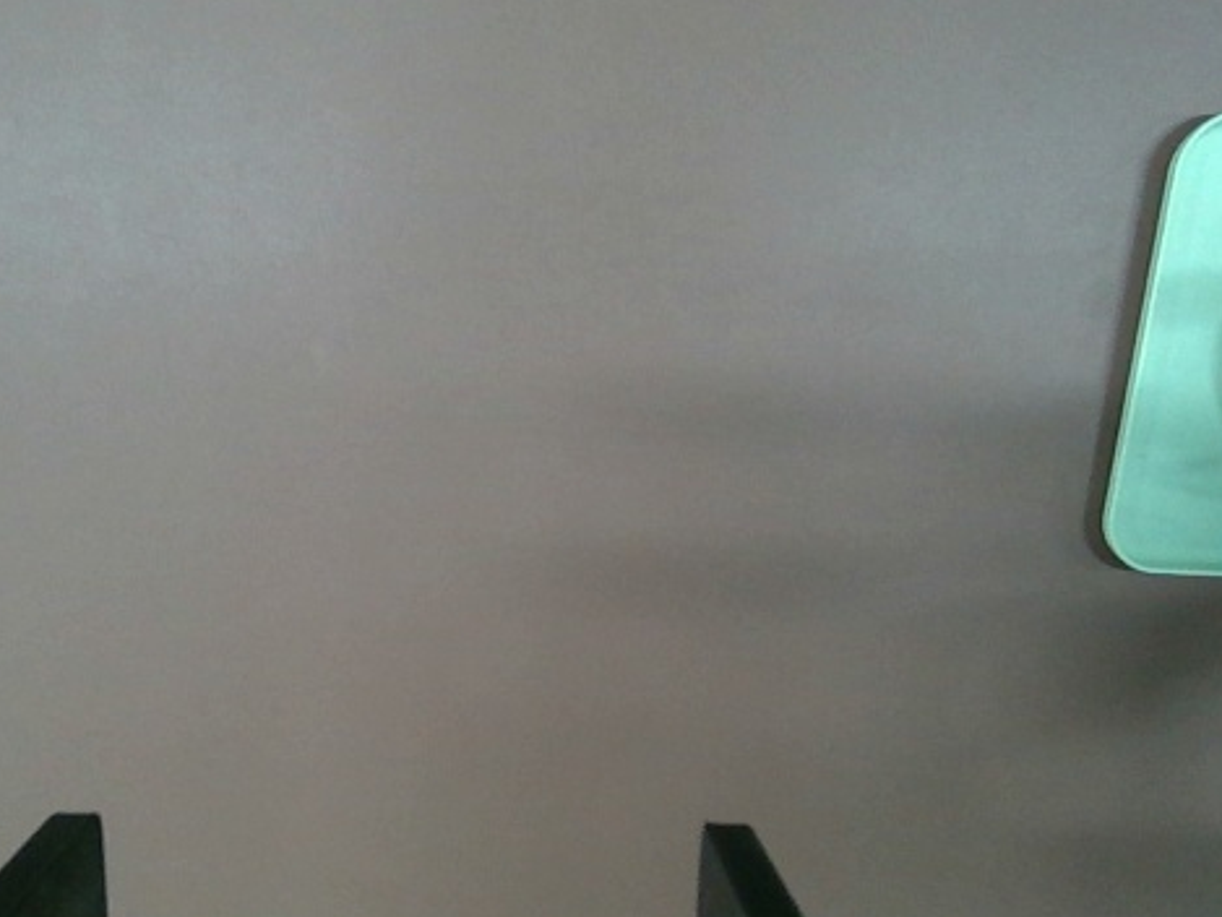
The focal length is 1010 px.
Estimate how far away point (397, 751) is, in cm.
63.1
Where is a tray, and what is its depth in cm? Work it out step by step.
Position in the image: (1189, 386)
Edge pixels: (1195, 126), (1195, 574)
Size in the image = 574 − 126 = 448 px
Real size ≈ 26.2 cm
Depth = focal length × real size / size in the image = 1010 × 26.2 / 448 = 59.1 cm
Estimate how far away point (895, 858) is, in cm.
64.8
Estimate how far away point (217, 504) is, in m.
0.599
